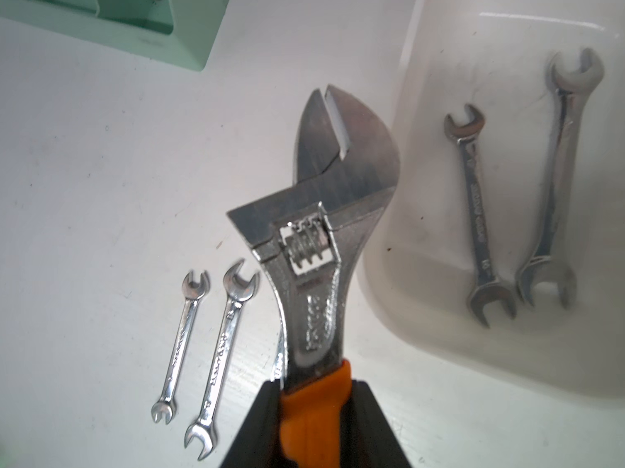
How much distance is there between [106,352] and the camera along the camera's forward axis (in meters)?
0.252

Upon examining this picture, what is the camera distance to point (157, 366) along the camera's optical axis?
9.53 inches

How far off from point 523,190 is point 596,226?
0.048 m

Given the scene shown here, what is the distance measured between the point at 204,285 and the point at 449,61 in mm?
262

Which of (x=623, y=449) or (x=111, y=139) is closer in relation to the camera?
(x=623, y=449)

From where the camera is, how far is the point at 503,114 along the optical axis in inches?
8.20

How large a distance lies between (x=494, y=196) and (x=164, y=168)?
0.913ft

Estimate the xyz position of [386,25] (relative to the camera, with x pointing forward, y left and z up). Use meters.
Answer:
(0.234, -0.061, 0.162)

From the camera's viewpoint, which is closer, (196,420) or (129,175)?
(196,420)

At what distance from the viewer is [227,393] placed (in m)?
0.228

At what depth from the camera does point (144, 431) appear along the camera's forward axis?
238mm

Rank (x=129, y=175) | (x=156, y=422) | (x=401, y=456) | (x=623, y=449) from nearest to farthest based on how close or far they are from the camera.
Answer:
(x=401, y=456), (x=623, y=449), (x=156, y=422), (x=129, y=175)

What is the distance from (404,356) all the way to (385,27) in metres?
0.246

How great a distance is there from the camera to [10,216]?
0.288 m

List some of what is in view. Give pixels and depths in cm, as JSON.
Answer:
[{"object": "adjustable wrench", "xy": [322, 230], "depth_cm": 8.4}]

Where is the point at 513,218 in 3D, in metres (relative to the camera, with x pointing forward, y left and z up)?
(0.200, -0.144, 0.011)

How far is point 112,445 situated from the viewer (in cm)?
24.3

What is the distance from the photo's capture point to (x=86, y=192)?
0.898 feet
